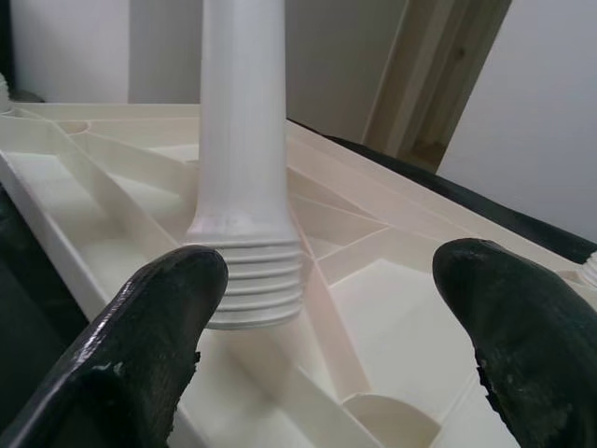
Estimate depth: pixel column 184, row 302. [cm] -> ~7.6 cm
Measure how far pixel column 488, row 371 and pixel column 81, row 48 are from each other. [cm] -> ~100.5 cm
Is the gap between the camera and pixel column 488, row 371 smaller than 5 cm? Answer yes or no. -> No
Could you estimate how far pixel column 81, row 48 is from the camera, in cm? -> ~83.4 cm
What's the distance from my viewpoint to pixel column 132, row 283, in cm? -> ~7.4 cm
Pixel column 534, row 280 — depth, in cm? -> ~7.3 cm
